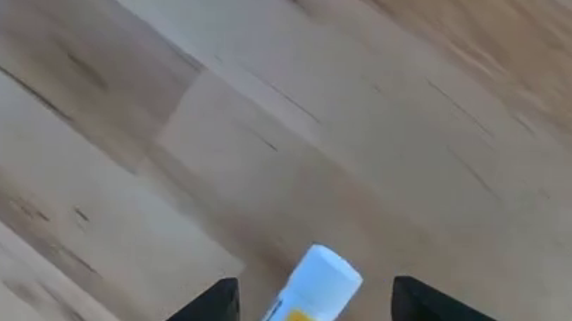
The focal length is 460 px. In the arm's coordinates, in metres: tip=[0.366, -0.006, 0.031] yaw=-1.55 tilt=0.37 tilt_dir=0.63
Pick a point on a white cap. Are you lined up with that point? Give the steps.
White cap: pixel (324, 279)
Where the gripper would land: (334, 274)
Gap right in the picture ~ -0.003 m
Gap up in the picture ~ -0.002 m
Picture right, in the arm's axes = (cos(yaw), sin(yaw)) = (cos(-1.55), sin(-1.55)) = (0.021, -1.000)
Picture up, in the arm's axes = (-sin(yaw), cos(yaw)) = (1.000, 0.021)
Move = gap right * picture right + gap up * picture up = -0.003 * (0.021, -1.000) + (-0.002) * (1.000, 0.021) = (-0.002, 0.003) m
Target = tip + move = (0.366, -0.006) + (-0.002, 0.003) = (0.364, -0.003) m
Distance to move = sqrt((-0.002)**2 + 0.003**2) = 0.004 m
Lined up (within 0.02 m)? 0.004 < 0.02, so yes
